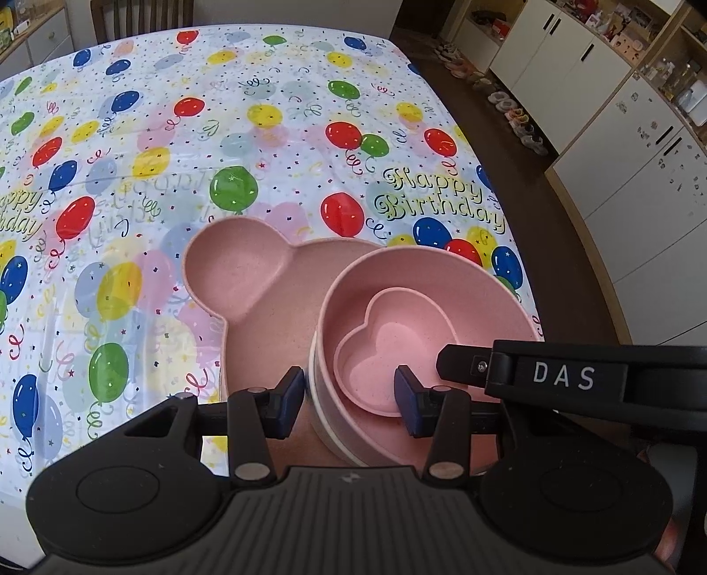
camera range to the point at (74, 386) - 17.4 centimeters.
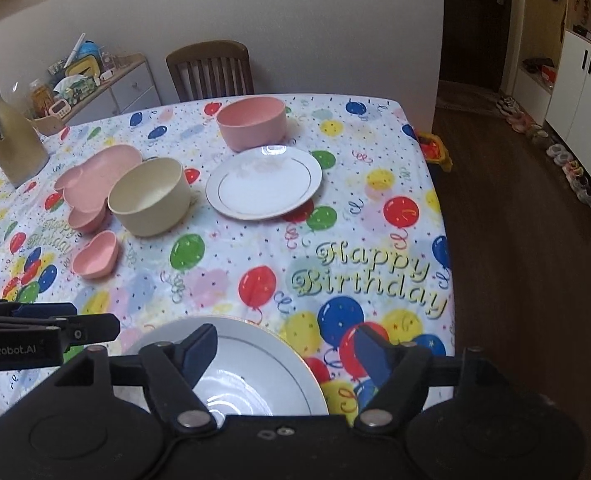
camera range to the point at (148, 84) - 116.6 centimeters.
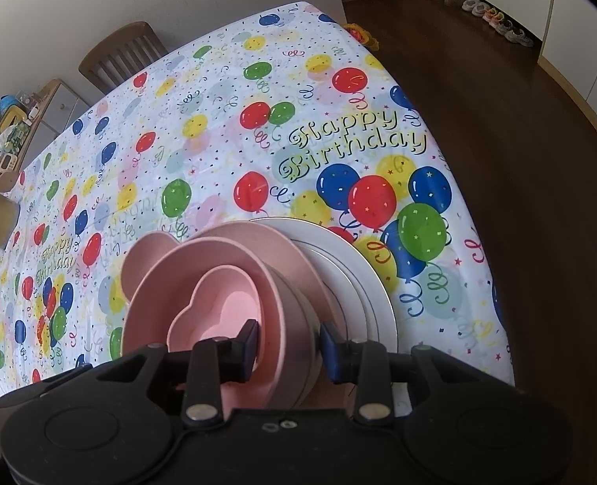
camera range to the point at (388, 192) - 25.2 centimeters.
